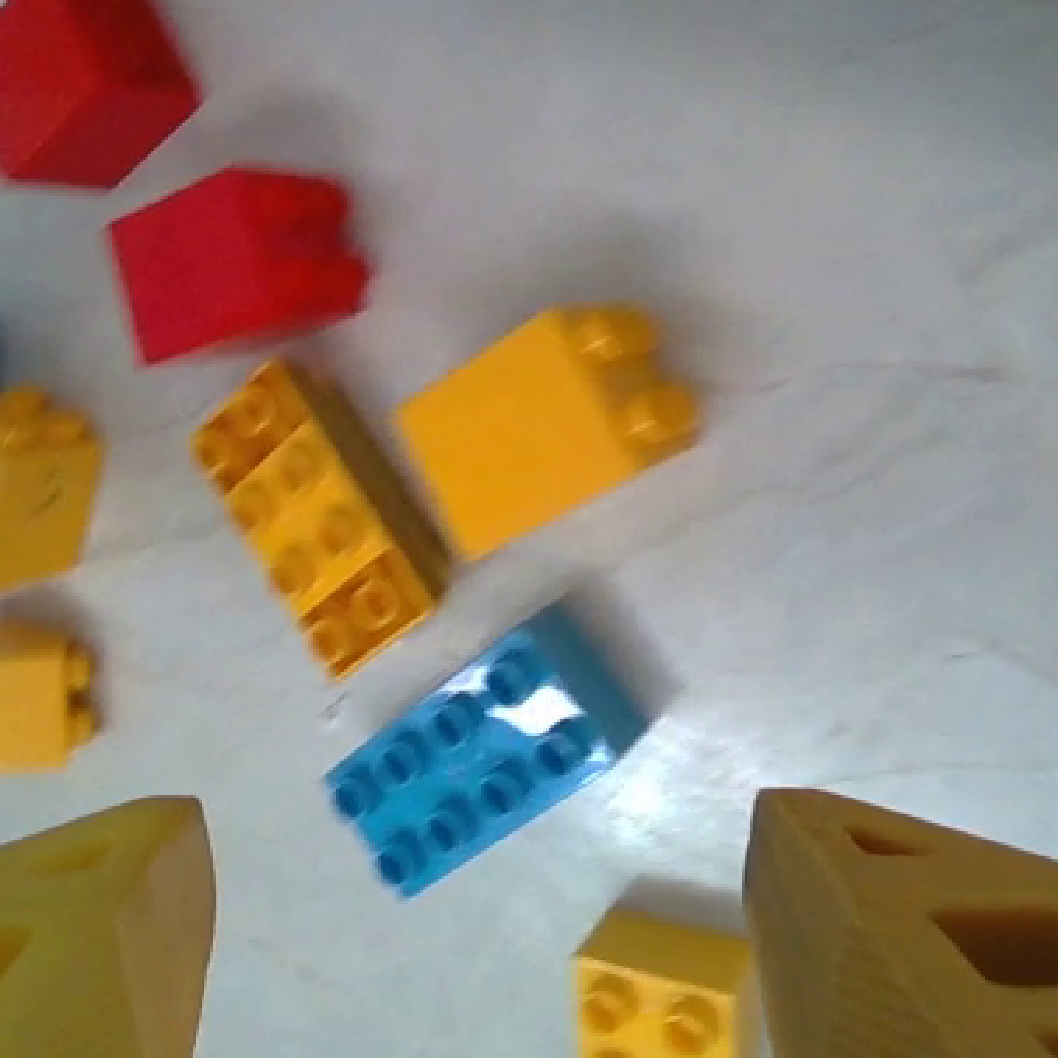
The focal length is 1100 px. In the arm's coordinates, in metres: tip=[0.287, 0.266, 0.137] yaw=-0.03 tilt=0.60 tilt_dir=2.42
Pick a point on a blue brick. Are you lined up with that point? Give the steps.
Blue brick: pixel (485, 745)
Spot straight below the gripper: (786, 572)
Offset right in the image ≈ -0.054 m
Offset up in the image ≈ -0.037 m
Image right, in the arm's axes = (cos(yaw), sin(yaw)) = (cos(-0.03), sin(-0.03)) = (1.000, -0.030)
Image up, in the arm's axes = (-sin(yaw), cos(yaw)) = (0.030, 1.000)
Move = offset right · image right + offset up · image up = -0.054 · (1.000, -0.030) + (-0.037) · (0.030, 1.000) = (-0.055, -0.035) m
Goal = tip + move = (0.287, 0.266) + (-0.055, -0.035) = (0.232, 0.231) m
Distance to move = √((-0.055)² + (-0.035)²) = 0.065 m
Lined up (within 0.02 m)? 0.065 ≥ 0.02, so no
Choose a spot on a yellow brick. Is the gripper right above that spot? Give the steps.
Yellow brick: pixel (661, 1011)
Spot straight below the gripper: (786, 572)
Offset right in the image ≈ -0.019 m
Offset up in the image ≈ -0.084 m
Image right, in the arm's axes = (cos(yaw), sin(yaw)) = (cos(-0.03), sin(-0.03)) = (1.000, -0.030)
Image up, in the arm's axes = (-sin(yaw), cos(yaw)) = (0.030, 1.000)
Move = offset right · image right + offset up · image up = -0.019 · (1.000, -0.030) + (-0.084) · (0.030, 1.000) = (-0.022, -0.083) m
Goal = tip + move = (0.287, 0.266) + (-0.022, -0.083) = (0.265, 0.183) m
Distance to move = √((-0.022)² + (-0.083)²) = 0.086 m
Lined up (within 0.02 m)? 0.086 ≥ 0.02, so no
